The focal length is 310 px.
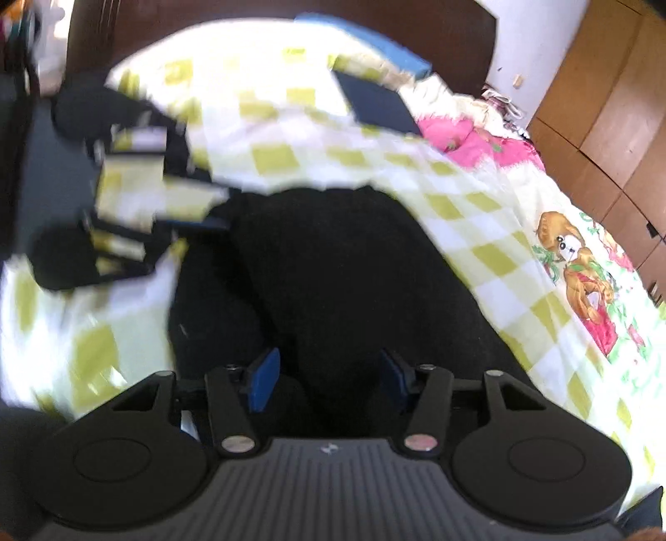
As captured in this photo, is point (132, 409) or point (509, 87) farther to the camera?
point (509, 87)

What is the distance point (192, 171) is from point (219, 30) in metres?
0.499

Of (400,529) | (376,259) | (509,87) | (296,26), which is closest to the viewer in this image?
(400,529)

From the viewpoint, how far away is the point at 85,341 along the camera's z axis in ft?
0.504

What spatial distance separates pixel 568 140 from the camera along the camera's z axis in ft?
4.755

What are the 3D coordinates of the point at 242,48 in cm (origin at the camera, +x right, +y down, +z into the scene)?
(-16.3, -42.1, 43.6)

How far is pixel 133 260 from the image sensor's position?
148mm

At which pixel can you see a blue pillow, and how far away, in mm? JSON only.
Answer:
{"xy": [375, 46], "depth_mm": 584}

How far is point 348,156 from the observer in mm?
404

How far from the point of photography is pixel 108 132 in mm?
112

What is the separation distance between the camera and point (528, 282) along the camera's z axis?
33.9 cm

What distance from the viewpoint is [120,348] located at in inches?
6.29

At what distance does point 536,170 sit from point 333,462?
1.002 meters

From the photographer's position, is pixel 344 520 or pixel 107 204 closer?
pixel 344 520

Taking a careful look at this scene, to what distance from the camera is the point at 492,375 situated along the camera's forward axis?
0.081m

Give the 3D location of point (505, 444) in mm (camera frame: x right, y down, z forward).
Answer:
(36, 35, 50)

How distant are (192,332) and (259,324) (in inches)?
1.63

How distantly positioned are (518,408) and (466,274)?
0.883ft

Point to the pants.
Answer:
(333, 271)
